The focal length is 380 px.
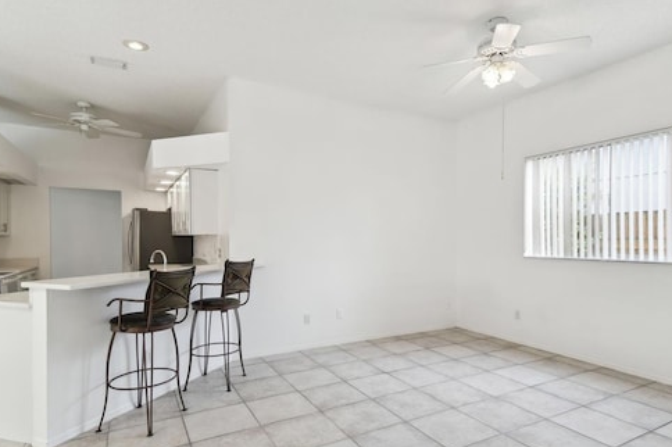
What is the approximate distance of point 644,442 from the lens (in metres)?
2.33

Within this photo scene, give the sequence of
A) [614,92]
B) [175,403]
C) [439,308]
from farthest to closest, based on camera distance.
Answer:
[439,308]
[614,92]
[175,403]

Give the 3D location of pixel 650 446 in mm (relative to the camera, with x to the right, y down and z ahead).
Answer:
(2017, 1427, 2282)

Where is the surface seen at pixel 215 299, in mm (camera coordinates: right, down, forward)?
(-1081, 696, 3529)

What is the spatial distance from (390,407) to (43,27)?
4.14 metres

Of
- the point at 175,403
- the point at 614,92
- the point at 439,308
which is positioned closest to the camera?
the point at 175,403

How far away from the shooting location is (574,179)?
4.17 meters

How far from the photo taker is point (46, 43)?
11.7ft

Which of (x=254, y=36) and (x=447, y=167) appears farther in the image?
(x=447, y=167)

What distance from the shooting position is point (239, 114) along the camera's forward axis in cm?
431

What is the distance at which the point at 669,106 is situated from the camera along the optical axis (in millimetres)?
3326

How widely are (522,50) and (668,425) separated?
2911 mm

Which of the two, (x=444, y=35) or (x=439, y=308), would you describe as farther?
(x=439, y=308)

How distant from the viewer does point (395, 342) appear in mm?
4808

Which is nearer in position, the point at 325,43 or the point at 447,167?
the point at 325,43

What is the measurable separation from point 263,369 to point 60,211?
4665 mm

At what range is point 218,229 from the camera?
15.0 ft

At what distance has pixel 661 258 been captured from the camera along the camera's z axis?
3.35m

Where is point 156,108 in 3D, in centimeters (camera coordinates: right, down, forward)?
(-234, -150, 524)

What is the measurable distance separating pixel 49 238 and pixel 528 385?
6847mm

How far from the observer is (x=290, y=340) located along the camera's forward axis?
14.6 feet

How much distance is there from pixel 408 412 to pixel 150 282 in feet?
6.85

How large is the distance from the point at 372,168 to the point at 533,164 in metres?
2.01
